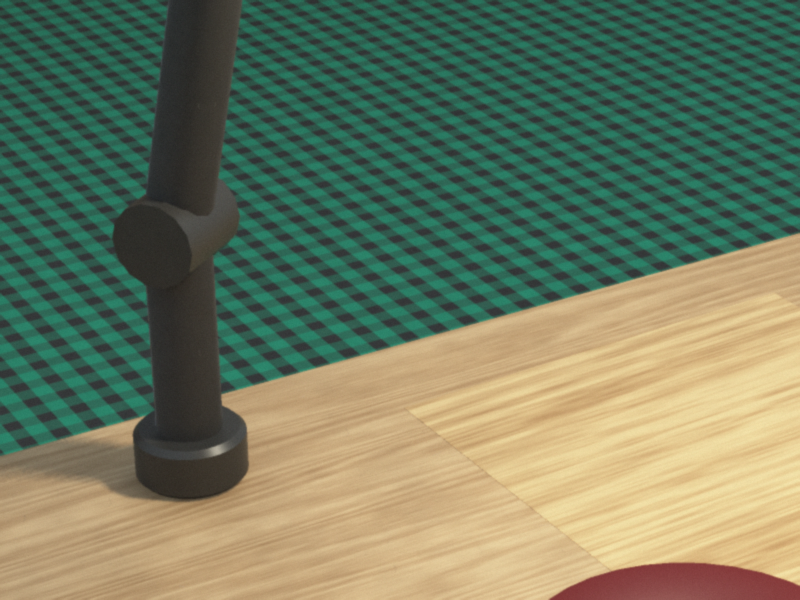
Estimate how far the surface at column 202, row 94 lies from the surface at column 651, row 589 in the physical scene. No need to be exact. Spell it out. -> thirty-nine centimetres
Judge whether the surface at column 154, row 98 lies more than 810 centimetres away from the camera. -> no
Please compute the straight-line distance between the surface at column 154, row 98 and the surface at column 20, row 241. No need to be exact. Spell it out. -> fifty-three centimetres
